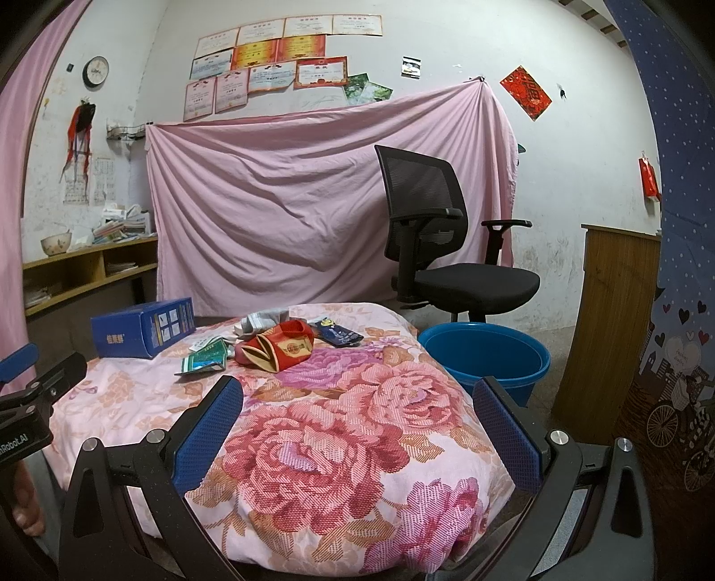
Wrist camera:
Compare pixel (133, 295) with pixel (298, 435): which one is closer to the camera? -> Pixel (298, 435)
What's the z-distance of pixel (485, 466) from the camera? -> 16.5cm
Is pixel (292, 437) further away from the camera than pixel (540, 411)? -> Nope
